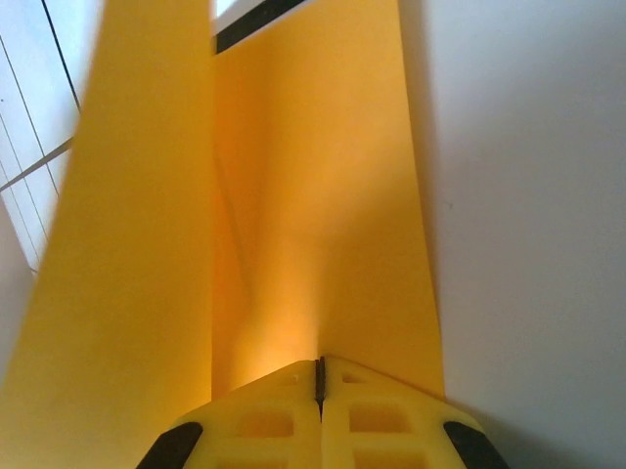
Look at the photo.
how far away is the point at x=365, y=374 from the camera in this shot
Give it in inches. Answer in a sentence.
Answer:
The z-distance from the camera to the point at x=365, y=374 is 3.1 in.
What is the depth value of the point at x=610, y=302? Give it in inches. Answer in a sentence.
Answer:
The z-distance from the camera to the point at x=610, y=302 is 1.9 in.
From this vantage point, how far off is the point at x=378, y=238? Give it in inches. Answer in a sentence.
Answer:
From where the picture was taken, the point at x=378, y=238 is about 2.8 in away.
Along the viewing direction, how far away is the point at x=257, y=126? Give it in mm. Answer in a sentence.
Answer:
The camera is separated from the point at x=257, y=126 by 87 mm.
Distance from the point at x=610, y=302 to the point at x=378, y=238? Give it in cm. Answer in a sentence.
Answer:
The Euclidean distance from the point at x=378, y=238 to the point at x=610, y=302 measures 3.5 cm.
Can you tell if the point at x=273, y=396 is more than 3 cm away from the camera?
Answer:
yep
